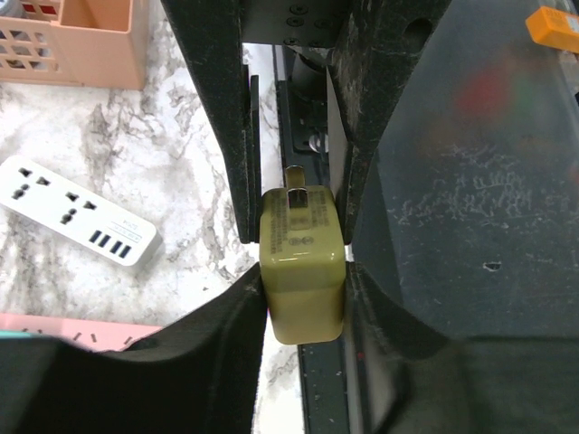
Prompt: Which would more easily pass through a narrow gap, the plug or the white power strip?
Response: the plug

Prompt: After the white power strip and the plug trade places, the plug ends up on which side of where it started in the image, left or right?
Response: left

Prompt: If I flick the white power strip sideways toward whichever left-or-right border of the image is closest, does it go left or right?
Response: left

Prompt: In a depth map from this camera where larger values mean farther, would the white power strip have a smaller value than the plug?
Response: no

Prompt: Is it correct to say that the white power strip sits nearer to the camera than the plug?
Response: no

